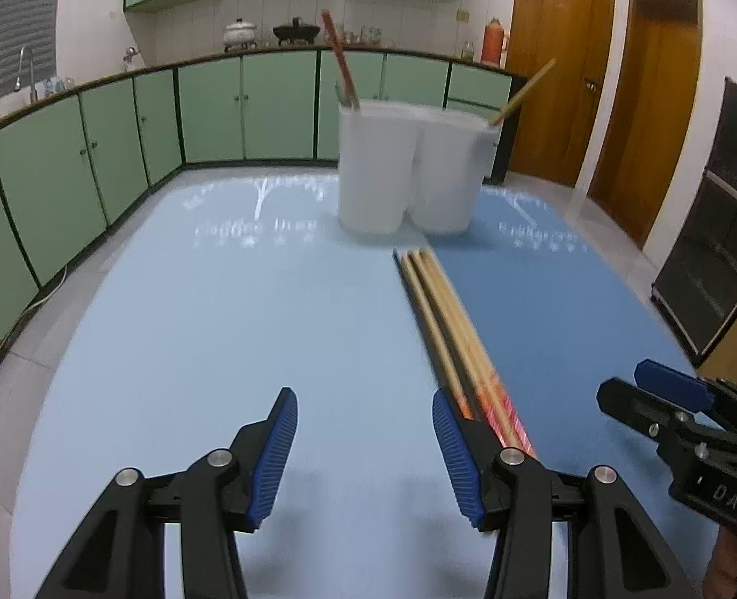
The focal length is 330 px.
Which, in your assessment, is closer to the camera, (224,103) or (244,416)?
(244,416)

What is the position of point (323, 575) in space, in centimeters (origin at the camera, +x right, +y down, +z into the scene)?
(-2.0, 12.3, 10.8)

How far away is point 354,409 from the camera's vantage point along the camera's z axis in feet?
0.590

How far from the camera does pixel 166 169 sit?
166.9 centimetres

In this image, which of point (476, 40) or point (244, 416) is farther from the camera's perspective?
point (476, 40)

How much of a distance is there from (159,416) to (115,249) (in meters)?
1.448

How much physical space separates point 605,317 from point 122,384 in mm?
409

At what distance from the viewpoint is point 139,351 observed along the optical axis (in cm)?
19.0

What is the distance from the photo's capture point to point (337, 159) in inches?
74.25

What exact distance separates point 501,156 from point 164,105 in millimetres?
2103

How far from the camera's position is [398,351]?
21.5 cm

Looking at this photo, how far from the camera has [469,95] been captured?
1.559 m

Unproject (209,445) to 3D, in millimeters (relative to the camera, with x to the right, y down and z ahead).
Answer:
(-86, 79, 151)

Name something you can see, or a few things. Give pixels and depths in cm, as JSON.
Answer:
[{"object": "tan chopstick", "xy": [524, 91], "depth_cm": 23.6}, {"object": "light blue mat", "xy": [204, 346], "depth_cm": 20.1}, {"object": "red chopstick", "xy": [339, 59], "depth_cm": 20.5}]

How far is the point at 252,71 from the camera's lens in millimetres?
1493

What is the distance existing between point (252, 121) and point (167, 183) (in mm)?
665

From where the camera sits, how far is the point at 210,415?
0.543 feet

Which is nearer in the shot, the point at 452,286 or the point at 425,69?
the point at 452,286
